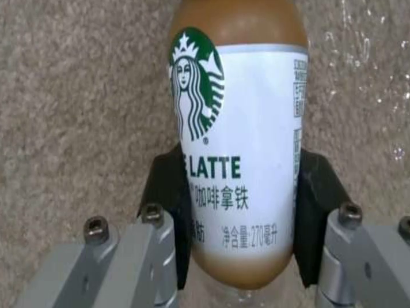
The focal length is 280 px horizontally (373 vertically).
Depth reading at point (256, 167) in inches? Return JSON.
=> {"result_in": 3.7}
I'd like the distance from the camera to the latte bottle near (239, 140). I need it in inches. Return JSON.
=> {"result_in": 3.6}
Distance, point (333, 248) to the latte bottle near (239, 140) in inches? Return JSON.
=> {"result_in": 1.5}
